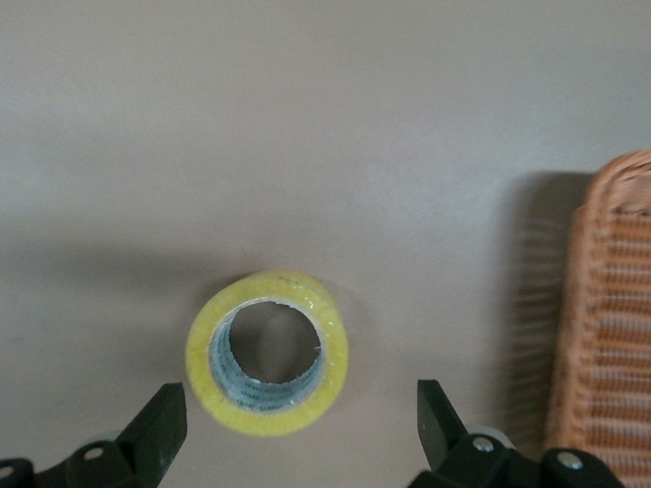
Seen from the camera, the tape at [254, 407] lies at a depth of 0.263 m.
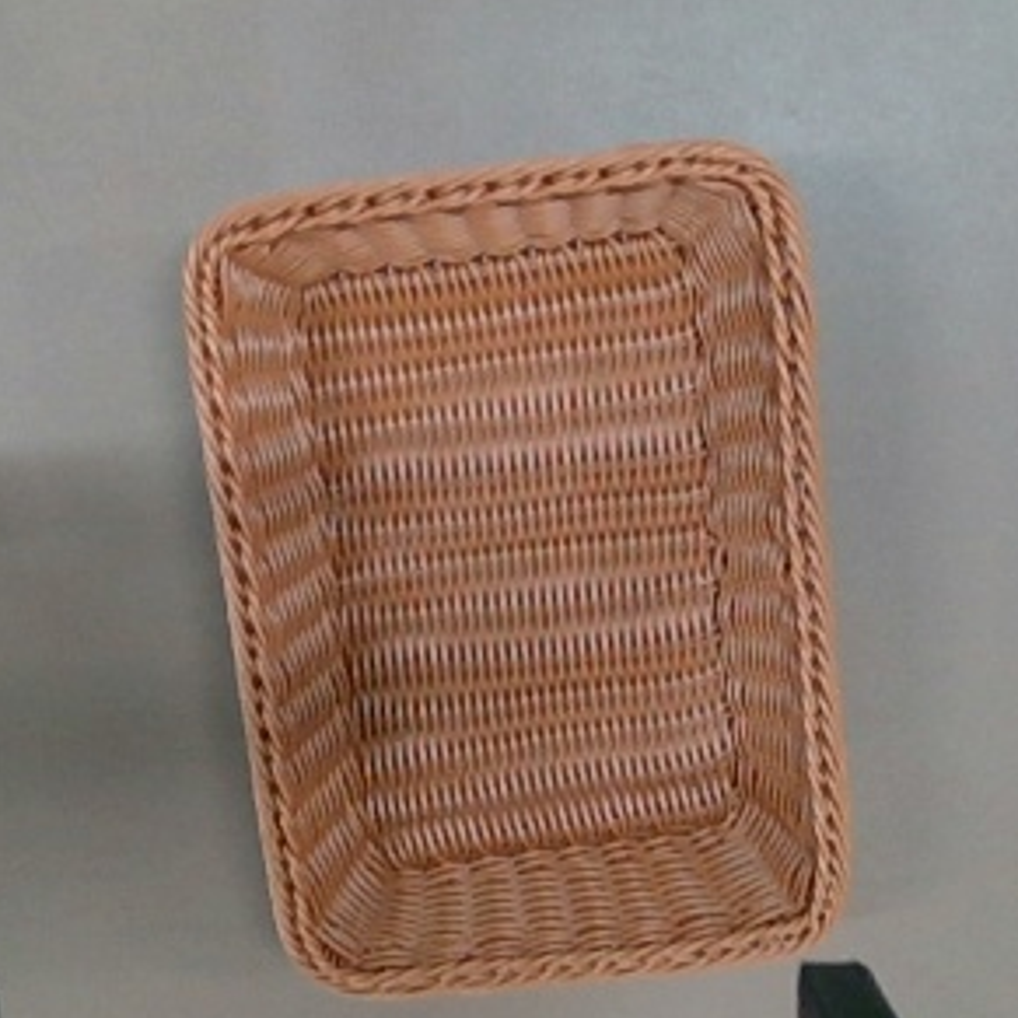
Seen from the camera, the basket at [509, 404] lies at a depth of 0.591 m.
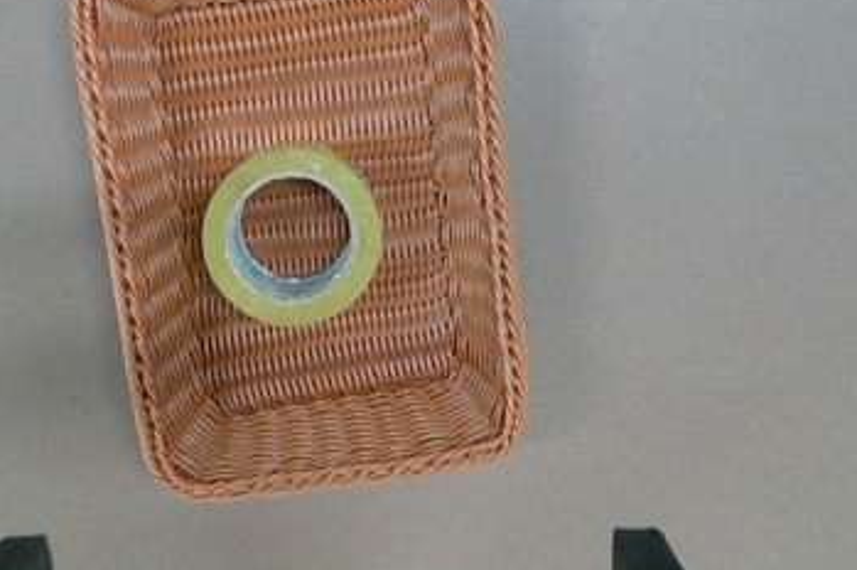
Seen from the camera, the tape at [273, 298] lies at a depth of 0.617 m.
